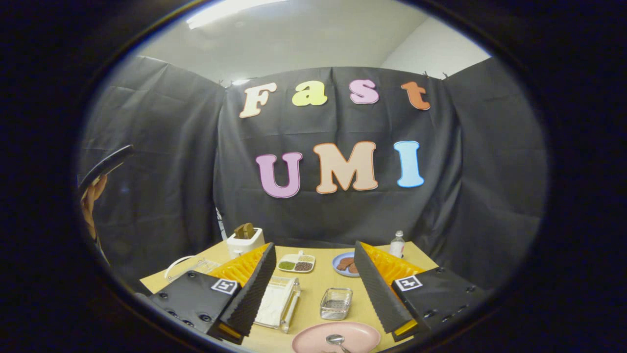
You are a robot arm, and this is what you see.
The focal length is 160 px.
Prompt: What is the distance between the camera and pixel (418,219) in cm? Round it. Say it as you would aloud.
Response: eighty-one centimetres

Prompt: how far pixel (330,88) from pixel (253,169)
(Unit: cm) Round it. Say it as you would aloud.
Response: eighty-five centimetres

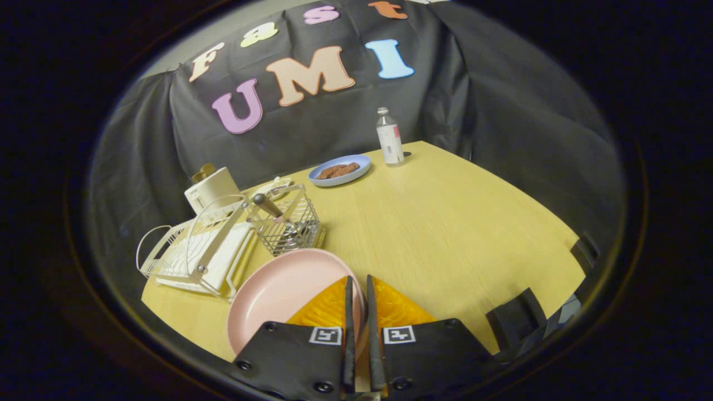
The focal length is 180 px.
Prompt: What is the distance between the camera and pixel (393,177) in cm? Round it. Say it as you would aloud.
Response: forty-eight centimetres

Prompt: how far pixel (384,274) from pixel (393,177)
(Unit: cm) Round it. Say it as you would aloud.
Response: thirty-one centimetres

